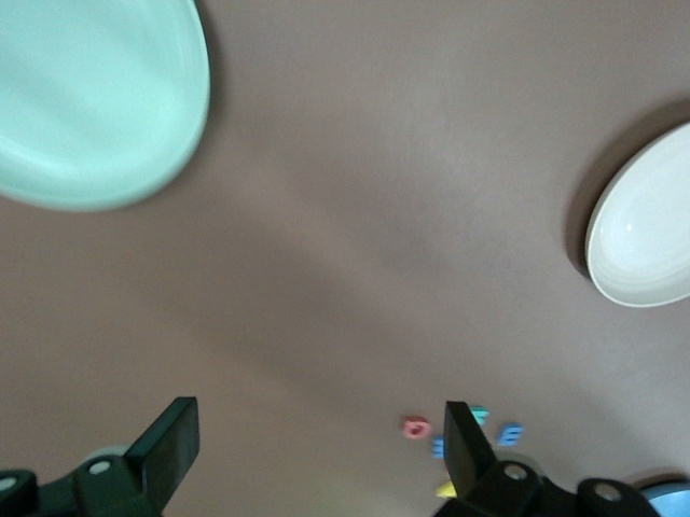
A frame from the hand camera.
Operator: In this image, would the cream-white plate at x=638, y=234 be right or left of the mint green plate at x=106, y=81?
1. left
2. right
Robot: 2
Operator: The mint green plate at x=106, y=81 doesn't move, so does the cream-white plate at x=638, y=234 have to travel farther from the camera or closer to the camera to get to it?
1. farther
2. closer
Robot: 2
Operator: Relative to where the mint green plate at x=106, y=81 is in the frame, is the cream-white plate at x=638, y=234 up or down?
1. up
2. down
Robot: 2
